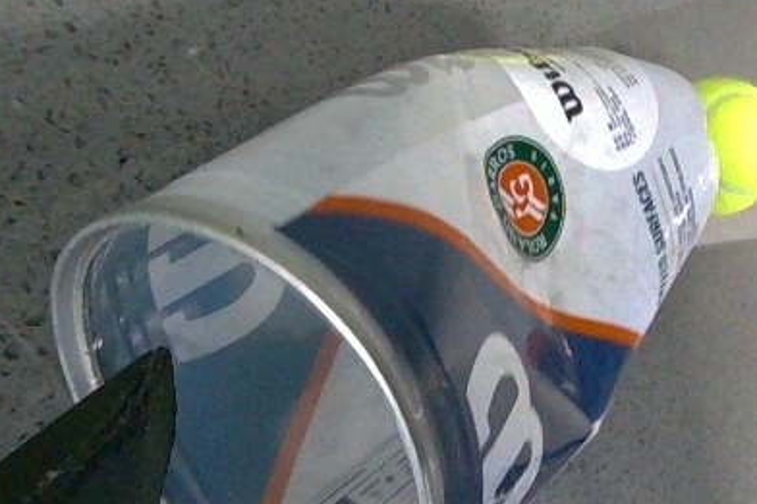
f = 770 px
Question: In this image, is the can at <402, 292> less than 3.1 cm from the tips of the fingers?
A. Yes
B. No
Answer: A

